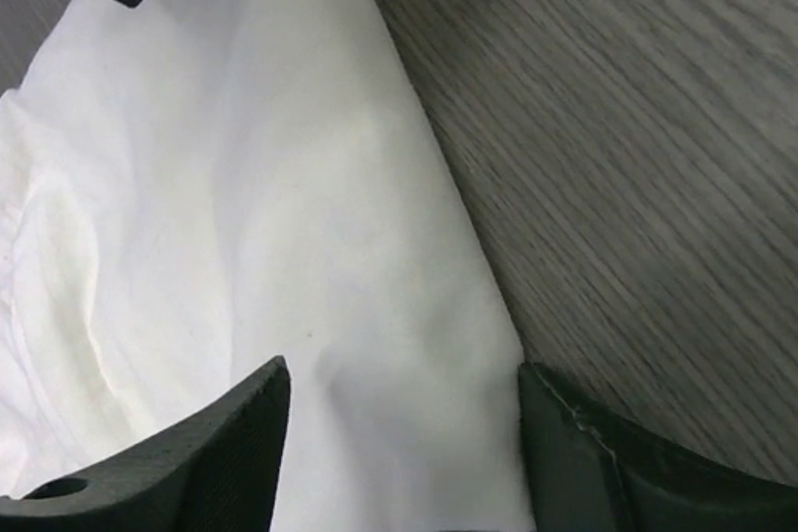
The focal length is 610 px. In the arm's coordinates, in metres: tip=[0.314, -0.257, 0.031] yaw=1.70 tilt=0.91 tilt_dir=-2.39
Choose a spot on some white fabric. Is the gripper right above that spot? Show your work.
White fabric: pixel (215, 182)
Where the gripper would land: (411, 372)
Offset right in the picture ≈ -0.075 m
Offset up in the picture ≈ 0.046 m
Picture right, in the arm's axes = (cos(yaw), sin(yaw)) = (cos(1.70), sin(1.70)) = (-0.129, 0.992)
Picture up, in the arm's axes = (-sin(yaw), cos(yaw)) = (-0.992, -0.129)
Move = offset right × picture right + offset up × picture up = -0.075 × (-0.129, 0.992) + 0.046 × (-0.992, -0.129) = (-0.036, -0.080) m
New position = tip + move = (0.314, -0.257) + (-0.036, -0.080) = (0.278, -0.337) m
Length of the move = √((-0.036)² + (-0.080)²) = 0.088 m
Lined up (within 0.02 m)? 0.088 ≥ 0.02, so no
